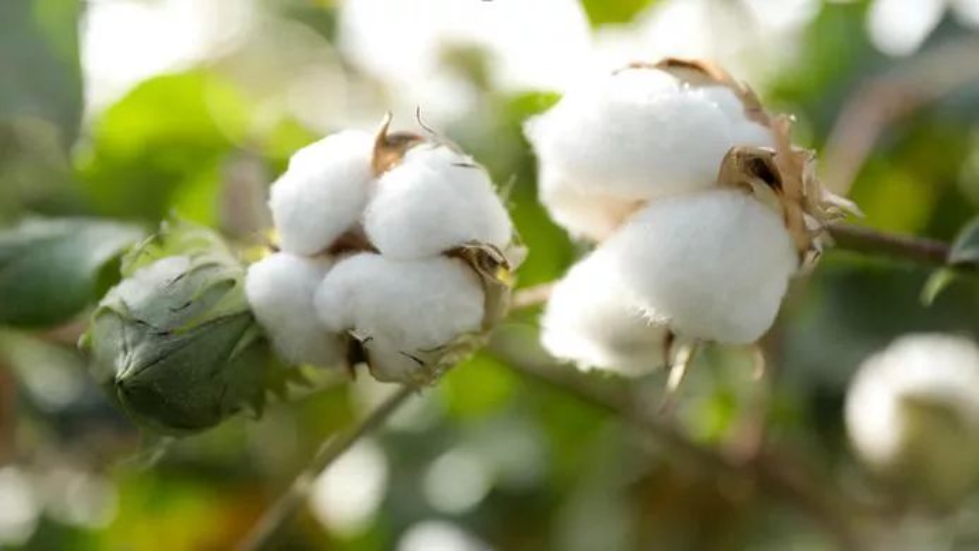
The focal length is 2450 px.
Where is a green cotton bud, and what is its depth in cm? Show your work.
Position in the image: (180, 336)
Edges: (170, 233), (188, 433)
Span in pixels = √((188 - 170)² + (433 - 233)²) = 201 px
Real span ≈ 4.6 cm
Distance = focal length × real span / span in pixels = 2450 × 4.6 / 201 = 56.1 cm
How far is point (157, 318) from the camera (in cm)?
56.1
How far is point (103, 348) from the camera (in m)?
0.567
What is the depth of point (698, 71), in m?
0.565
